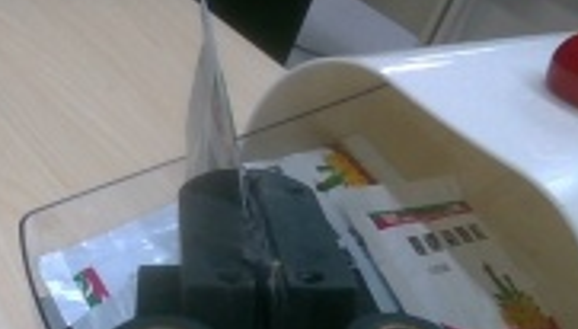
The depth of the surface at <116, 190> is 21 cm.
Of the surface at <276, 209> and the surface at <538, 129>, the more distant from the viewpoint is the surface at <538, 129>.
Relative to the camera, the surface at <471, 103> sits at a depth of 20 cm.
